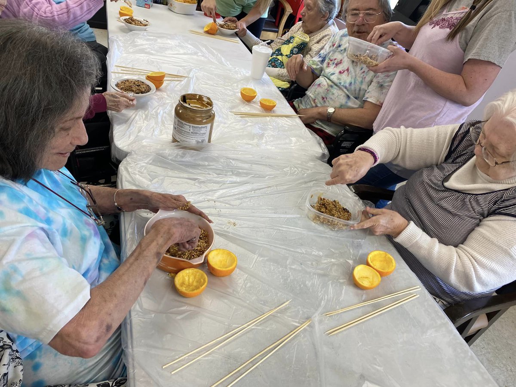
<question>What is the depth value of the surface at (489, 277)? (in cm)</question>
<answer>101.2 cm</answer>
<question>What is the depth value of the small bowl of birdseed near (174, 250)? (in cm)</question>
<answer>94.4 cm</answer>
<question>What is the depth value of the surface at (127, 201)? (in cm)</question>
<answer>105.9 cm</answer>
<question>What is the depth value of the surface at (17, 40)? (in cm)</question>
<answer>70.5 cm</answer>
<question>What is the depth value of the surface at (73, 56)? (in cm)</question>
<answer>76.5 cm</answer>
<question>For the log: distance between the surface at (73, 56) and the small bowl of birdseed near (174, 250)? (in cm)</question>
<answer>46.6 cm</answer>
